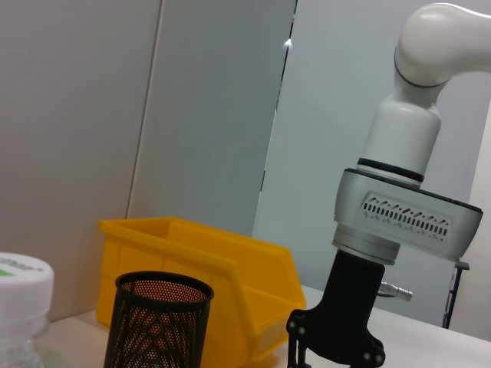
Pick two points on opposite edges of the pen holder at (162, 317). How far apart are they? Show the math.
Physical span ≈ 7.6 cm
Opposite edges: (112, 316), (205, 330)
Span in pixels = sqrt((205 - 112)^2 + (330 - 316)^2) = 94 px
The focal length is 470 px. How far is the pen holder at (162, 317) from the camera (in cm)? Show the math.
Distance = focal length * physical span / span in pixels = 470 * 7.6 / 94 = 38.0 cm
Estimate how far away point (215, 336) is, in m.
0.473
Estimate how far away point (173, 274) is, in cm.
43.5
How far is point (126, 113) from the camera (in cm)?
57.8
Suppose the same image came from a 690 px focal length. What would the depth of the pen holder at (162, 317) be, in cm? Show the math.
Distance = focal length * physical span / span in pixels = 690 * 7.6 / 94 = 55.8 cm
